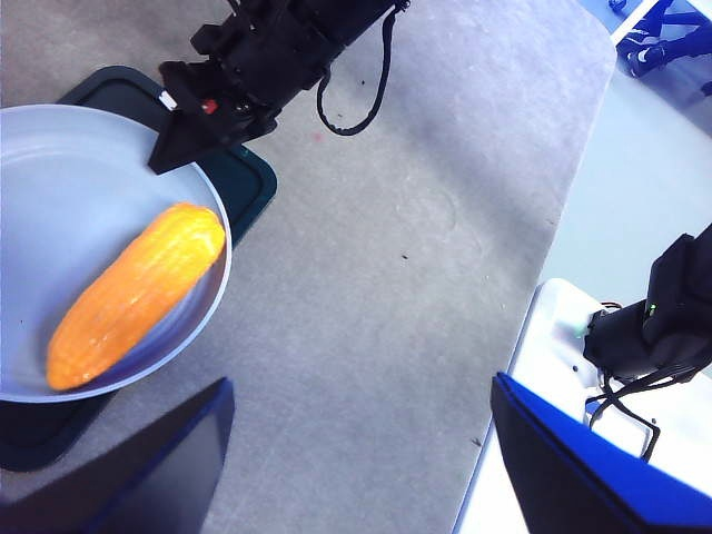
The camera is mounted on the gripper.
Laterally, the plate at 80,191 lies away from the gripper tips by 20 centimeters left.
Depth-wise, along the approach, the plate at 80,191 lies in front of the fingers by 25 centimeters.
